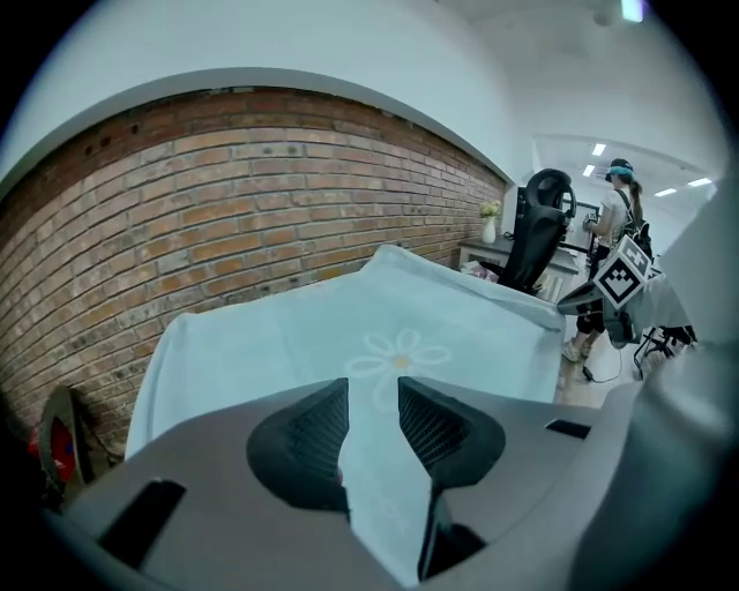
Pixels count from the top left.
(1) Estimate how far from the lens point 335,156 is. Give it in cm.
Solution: 55.3 cm
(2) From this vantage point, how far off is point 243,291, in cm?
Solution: 52.1 cm
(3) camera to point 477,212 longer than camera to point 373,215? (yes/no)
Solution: yes
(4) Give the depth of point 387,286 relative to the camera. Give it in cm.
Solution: 50.4 cm
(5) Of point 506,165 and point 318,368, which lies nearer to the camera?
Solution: point 318,368
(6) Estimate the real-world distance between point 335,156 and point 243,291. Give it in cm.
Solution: 59.7 cm
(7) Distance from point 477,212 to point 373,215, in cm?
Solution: 119.9 cm
